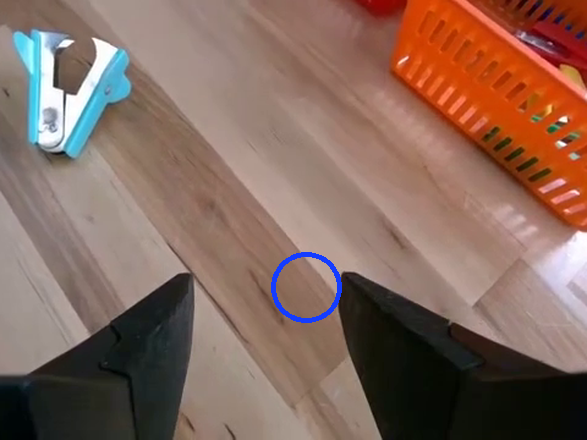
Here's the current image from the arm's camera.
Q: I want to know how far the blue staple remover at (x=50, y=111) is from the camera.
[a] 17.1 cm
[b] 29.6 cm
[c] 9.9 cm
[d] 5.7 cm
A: a
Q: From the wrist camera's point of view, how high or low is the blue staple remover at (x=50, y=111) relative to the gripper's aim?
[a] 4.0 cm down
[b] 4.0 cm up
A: b
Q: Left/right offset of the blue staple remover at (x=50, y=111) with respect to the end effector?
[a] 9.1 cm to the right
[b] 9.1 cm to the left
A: b
